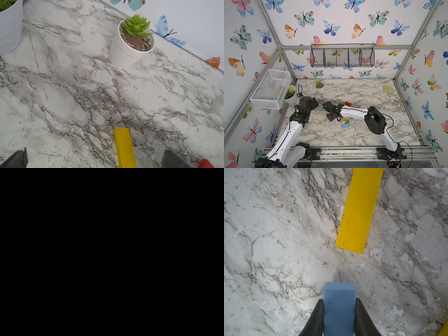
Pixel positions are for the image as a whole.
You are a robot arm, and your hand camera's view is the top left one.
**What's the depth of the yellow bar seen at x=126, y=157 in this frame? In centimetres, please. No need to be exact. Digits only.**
28

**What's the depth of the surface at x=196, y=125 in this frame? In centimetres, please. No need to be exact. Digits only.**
40

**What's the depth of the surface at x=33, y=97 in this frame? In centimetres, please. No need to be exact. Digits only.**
26

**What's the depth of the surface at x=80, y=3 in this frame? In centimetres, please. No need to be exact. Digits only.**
41

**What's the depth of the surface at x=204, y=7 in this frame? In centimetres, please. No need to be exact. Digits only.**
44

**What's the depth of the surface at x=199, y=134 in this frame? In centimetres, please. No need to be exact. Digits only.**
39

